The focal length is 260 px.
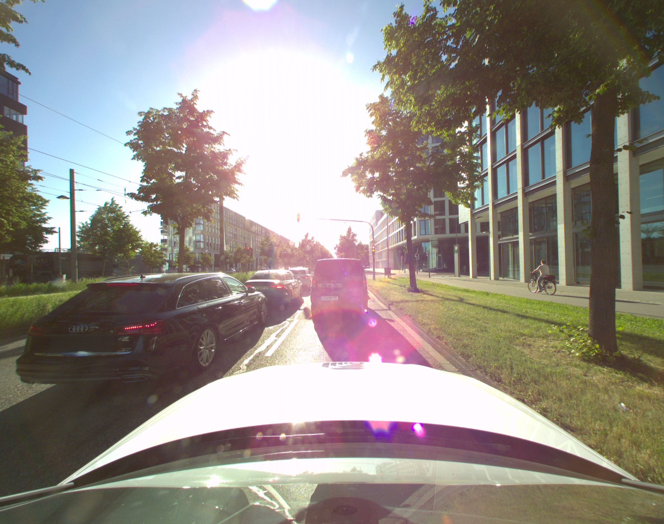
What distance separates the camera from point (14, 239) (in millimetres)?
26828

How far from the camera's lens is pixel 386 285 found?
17.1 m

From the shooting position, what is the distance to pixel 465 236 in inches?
1837

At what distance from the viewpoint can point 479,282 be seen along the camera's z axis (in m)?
22.1

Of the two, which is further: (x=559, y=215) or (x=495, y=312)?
(x=559, y=215)

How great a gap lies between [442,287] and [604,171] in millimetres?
14493

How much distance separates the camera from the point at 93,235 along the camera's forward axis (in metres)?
33.4

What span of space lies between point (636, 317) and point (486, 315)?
419cm

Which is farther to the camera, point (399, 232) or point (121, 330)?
point (399, 232)

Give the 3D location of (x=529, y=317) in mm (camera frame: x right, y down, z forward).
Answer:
(5189, 1432, 6589)

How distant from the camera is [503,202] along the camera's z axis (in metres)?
22.8

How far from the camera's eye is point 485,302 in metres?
9.04

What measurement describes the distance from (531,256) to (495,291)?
8.63 m

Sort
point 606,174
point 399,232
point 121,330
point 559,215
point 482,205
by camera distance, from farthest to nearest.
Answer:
1. point 399,232
2. point 482,205
3. point 559,215
4. point 606,174
5. point 121,330

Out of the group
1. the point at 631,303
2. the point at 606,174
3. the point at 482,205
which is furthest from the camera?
the point at 482,205

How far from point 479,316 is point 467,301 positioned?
3.30 meters

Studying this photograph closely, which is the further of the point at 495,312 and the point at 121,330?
the point at 495,312

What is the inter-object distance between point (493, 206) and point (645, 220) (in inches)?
444

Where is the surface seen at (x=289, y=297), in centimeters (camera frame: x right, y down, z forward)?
(-157, 131, 963)

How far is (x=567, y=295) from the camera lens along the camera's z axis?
11.9 metres

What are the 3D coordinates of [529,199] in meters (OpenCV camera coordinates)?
(15.73, -4.89, 19.98)

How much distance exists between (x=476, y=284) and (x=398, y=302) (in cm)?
1374

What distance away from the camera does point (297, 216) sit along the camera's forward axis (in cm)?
2356
